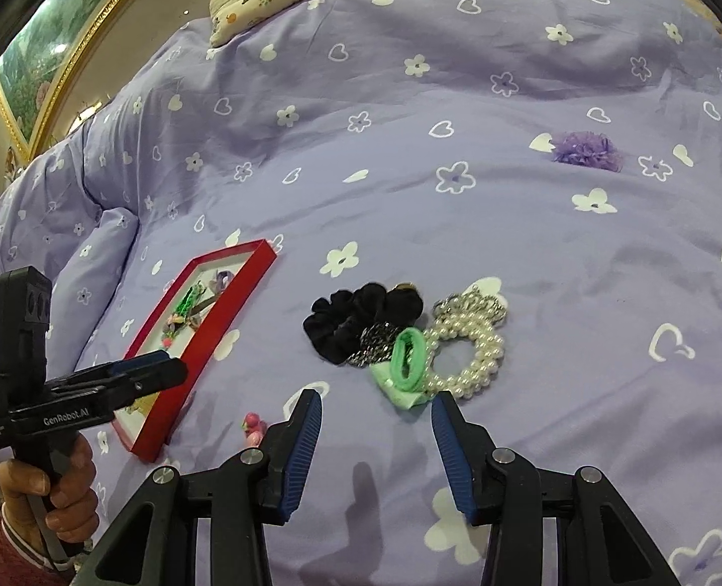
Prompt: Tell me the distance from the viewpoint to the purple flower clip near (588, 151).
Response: 22.0 cm

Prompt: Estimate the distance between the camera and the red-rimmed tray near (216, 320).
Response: 30.2 cm

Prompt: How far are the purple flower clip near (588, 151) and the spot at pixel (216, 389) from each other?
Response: 42.3 cm

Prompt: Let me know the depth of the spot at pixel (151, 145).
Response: 55.3 cm

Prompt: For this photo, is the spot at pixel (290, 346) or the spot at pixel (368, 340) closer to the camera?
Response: The spot at pixel (368, 340)

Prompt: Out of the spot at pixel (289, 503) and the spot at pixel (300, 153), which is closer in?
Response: The spot at pixel (289, 503)

